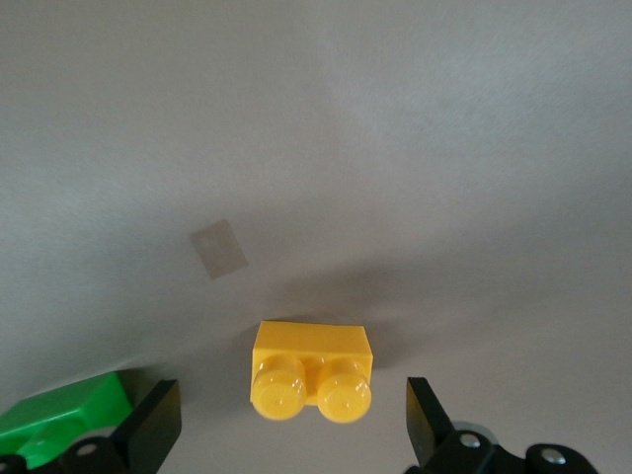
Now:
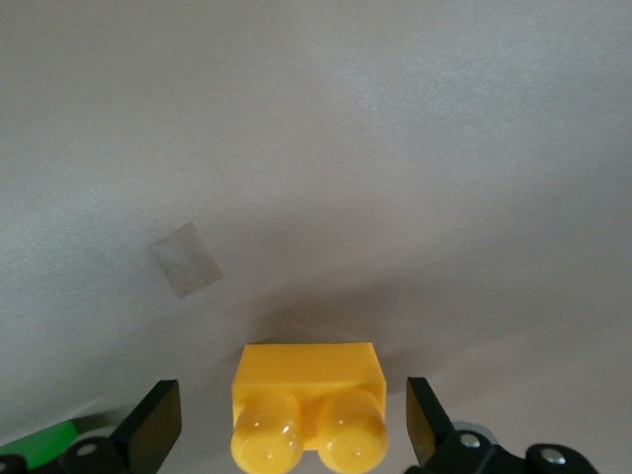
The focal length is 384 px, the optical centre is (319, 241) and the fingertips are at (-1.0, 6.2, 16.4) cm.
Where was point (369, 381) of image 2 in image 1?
[360, 354]
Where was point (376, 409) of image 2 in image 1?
[363, 374]
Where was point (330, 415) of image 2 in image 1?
[327, 376]
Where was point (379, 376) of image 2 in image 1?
[368, 351]
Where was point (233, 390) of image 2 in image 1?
[253, 353]
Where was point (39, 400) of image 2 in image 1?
[91, 353]
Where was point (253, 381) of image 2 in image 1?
[268, 348]
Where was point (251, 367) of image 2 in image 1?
[266, 338]
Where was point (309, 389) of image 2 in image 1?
[312, 357]
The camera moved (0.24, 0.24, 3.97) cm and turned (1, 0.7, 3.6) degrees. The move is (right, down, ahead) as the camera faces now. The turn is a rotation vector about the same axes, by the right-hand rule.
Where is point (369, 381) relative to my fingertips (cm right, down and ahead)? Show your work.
Same point in image 1: (360, 354)
Lens distortion: small
Corrected for the turn = (360, 354) rotated by (-1, -0.7, -3.6) degrees = (363, 358)
Parallax in y = 358 - 381 = -23 px
Pixels from centre = 358 - 241 = 117 px
Depth = (focal length · move down - pixels from centre · move ahead) / parallax = (384 · 0.24 - 117 · 3.97) / (-23) = (92.16 - 464.49) / (-23) = -372.33 / (-23) = 16.2 cm
Right of the camera = (x - centre x) · depth / focal length = (369 - 319) · 16.2 / 384 = 2.1 cm
Down from the camera = (y - centre y) · depth / focal length = (381 - 241) · 16.2 / 384 = 5.9 cm
Offset = (right, down, depth) - fingertips = (2.1, 5.9, 16.2) - (-1.0, 6.2, 16.4) = (3.1, -0.3, -0.2) cm
Between the fingers? maybe
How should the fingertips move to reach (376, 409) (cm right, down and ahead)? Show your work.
Same point in image 1: (363, 374)
Lens distortion: small
Corrected for the turn = (363, 374) rotated by (-1, -0.7, -3.6) degrees = (367, 378)
Parallax in y = 378 - 409 = -31 px
Pixels from centre = 378 - 241 = 137 px
Depth = (focal length · move down - pixels from centre · move ahead) / parallax = (384 · 0.24 - 137 · 3.97) / (-31) = (92.16 - 543.89) / (-31) = -451.73 / (-31) = 14.6 cm
Right of the camera = (x - centre x) · depth / focal length = (376 - 319) · 14.6 / 384 = 2.2 cm
Down from the camera = (y - centre y) · depth / focal length = (409 - 241) · 14.6 / 384 = 6.4 cm
Offset = (right, down, depth) - fingertips = (2.2, 6.4, 14.6) - (-1.0, 6.2, 16.4) = (3.2, 0.2, -1.8) cm
Between the fingers? maybe
